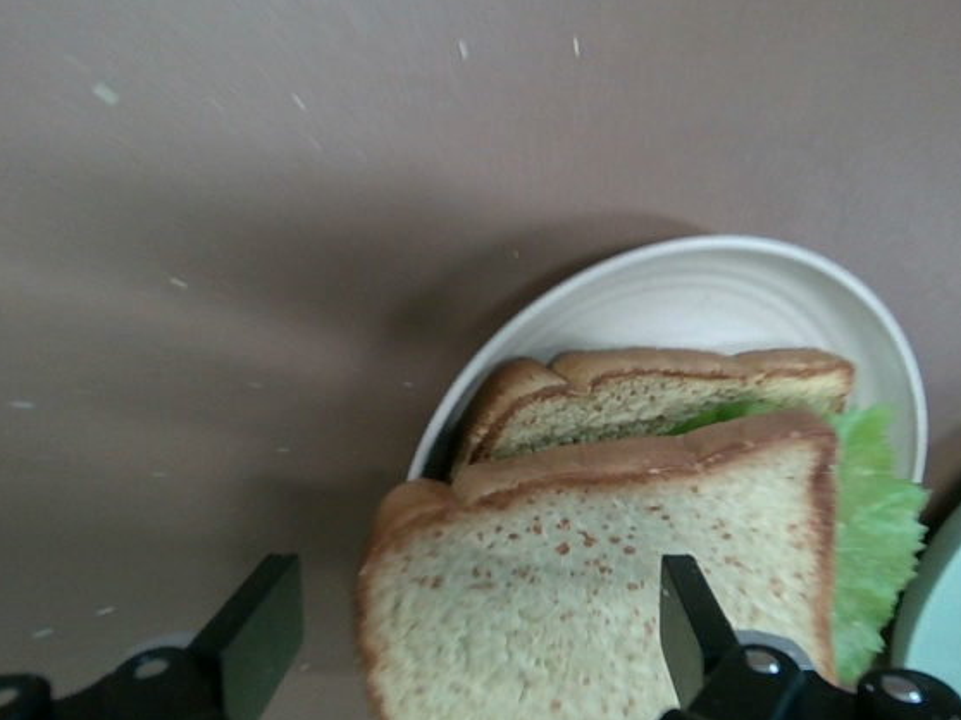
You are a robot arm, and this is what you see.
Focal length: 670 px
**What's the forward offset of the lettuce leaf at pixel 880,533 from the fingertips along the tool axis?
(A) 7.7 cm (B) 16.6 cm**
(A) 7.7 cm

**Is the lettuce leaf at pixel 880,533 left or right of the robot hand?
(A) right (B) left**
(A) right

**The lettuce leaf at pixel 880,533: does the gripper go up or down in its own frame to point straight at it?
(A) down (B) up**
(A) down

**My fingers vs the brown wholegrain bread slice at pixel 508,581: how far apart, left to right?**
right by 0.6 cm

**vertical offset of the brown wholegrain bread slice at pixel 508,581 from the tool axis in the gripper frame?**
down by 1.6 cm

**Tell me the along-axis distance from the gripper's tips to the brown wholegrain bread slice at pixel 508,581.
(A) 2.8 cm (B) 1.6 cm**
(A) 2.8 cm

